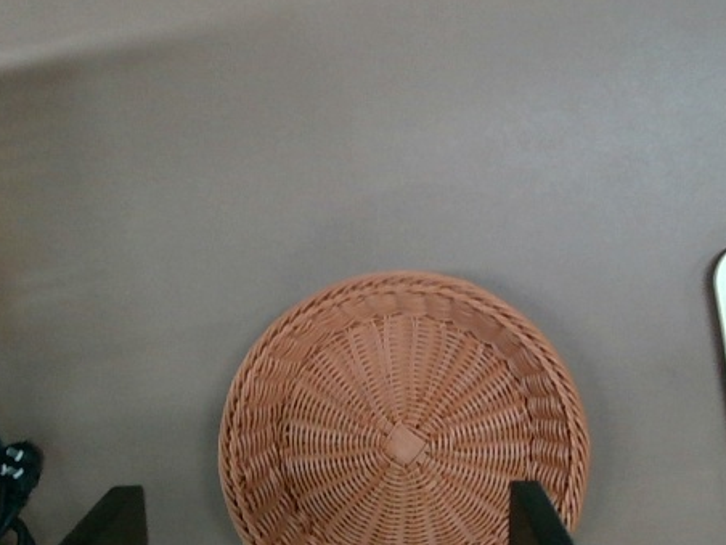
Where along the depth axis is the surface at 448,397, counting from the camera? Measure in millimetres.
Around 526 mm.
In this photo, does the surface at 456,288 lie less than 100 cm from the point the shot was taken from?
Yes
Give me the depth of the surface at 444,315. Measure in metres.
It's about 0.514 m away.
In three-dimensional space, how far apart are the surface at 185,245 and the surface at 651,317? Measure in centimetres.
My estimate is 41.0 cm.
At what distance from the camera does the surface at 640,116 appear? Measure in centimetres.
51.7 cm or so.
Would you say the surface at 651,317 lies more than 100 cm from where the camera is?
No
